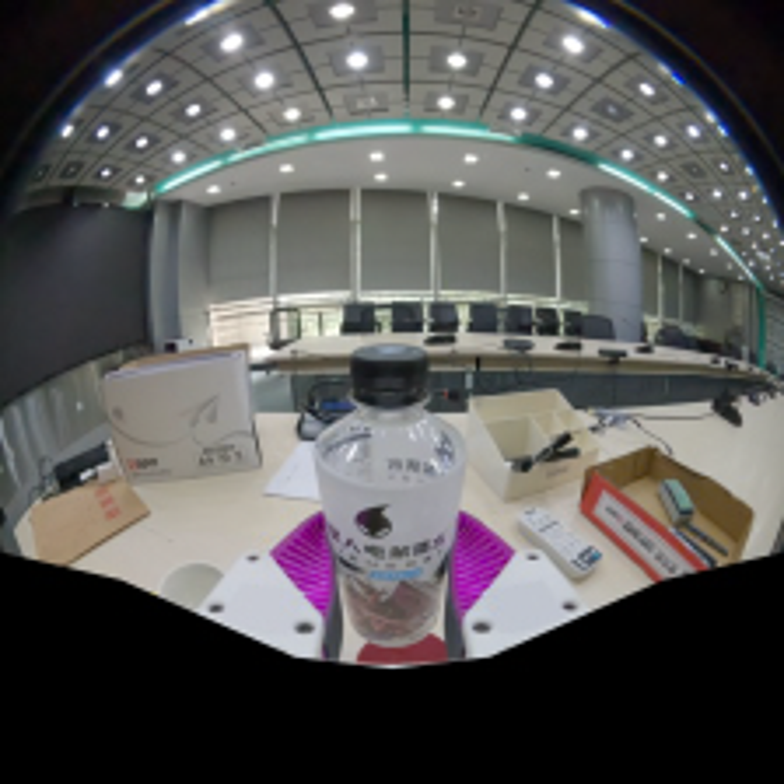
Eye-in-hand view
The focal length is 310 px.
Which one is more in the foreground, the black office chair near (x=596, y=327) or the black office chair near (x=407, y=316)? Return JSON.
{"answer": "black office chair near (x=596, y=327)"}

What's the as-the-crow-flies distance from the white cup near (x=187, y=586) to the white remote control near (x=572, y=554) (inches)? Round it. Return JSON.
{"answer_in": 17}

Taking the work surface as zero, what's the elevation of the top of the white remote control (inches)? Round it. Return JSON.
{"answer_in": 1}

